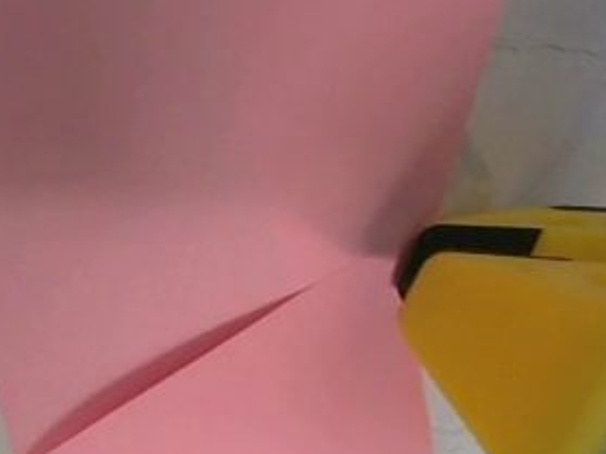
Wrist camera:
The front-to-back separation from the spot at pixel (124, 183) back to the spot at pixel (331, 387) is 5.7 cm.
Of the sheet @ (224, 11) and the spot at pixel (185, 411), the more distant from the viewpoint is the spot at pixel (185, 411).
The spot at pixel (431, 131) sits 15.4 cm from the camera.
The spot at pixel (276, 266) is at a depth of 13.7 cm.
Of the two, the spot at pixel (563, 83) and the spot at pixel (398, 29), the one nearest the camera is the spot at pixel (398, 29).
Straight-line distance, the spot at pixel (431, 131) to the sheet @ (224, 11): 5.7 cm.
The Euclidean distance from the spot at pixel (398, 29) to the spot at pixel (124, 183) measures 5.4 cm.
